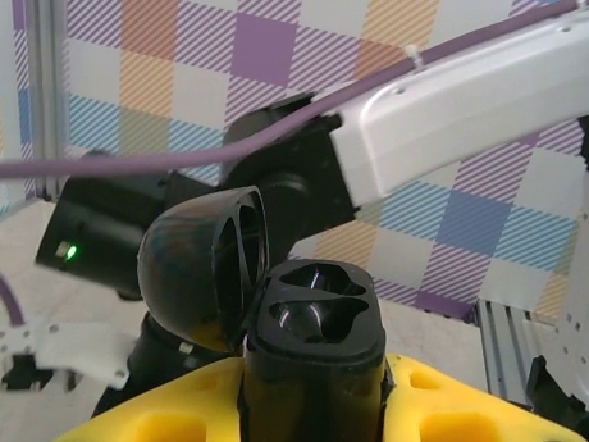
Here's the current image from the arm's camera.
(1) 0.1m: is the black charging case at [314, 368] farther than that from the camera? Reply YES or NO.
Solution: NO
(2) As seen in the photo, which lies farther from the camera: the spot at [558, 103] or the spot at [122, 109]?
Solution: the spot at [122, 109]
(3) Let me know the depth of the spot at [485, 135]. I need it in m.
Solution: ~0.266m
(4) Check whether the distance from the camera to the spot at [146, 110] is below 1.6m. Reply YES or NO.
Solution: YES
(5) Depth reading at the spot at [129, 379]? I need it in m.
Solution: ~0.305m
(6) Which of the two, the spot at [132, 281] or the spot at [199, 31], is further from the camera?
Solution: the spot at [199, 31]
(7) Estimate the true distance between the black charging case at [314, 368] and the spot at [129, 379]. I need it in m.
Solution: ~0.273m
